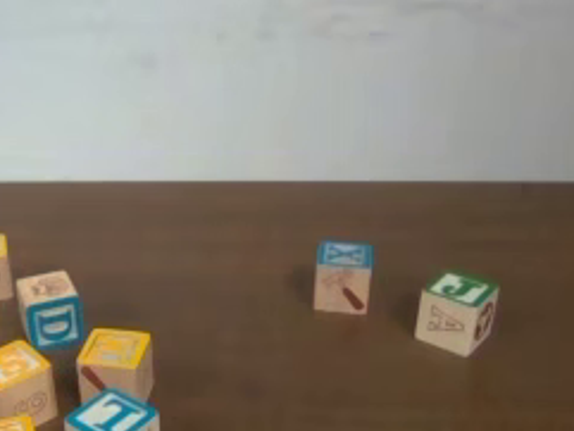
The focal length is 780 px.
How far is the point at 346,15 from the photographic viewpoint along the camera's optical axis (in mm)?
582

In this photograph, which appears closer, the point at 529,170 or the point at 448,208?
the point at 448,208

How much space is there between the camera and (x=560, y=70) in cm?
61.1

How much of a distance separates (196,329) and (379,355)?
10.1 cm

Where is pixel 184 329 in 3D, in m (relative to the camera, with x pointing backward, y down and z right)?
(-0.438, 0.065, -0.059)

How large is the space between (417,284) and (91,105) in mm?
284

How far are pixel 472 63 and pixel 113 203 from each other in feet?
0.927

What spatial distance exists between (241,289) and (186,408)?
119 mm

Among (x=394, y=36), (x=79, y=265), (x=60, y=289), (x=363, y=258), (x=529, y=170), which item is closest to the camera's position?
(x=60, y=289)

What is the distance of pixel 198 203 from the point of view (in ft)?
1.946

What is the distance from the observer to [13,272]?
0.486 metres

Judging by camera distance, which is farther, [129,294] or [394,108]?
[394,108]

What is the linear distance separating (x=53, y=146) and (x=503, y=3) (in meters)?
0.347

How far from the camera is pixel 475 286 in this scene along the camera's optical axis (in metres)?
0.433

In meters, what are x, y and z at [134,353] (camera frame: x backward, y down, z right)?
(-0.359, 0.066, -0.073)

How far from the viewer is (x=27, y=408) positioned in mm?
345

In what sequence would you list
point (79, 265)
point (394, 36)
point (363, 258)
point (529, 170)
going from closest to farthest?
point (363, 258) < point (79, 265) < point (394, 36) < point (529, 170)

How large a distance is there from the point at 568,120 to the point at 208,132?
10.46 inches

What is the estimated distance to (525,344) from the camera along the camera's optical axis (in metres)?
0.441

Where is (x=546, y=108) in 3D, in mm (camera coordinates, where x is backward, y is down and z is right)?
(-622, -77, 185)

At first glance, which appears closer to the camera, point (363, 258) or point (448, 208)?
point (363, 258)

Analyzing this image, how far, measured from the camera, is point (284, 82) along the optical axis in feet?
1.972

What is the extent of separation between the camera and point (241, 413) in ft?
1.229
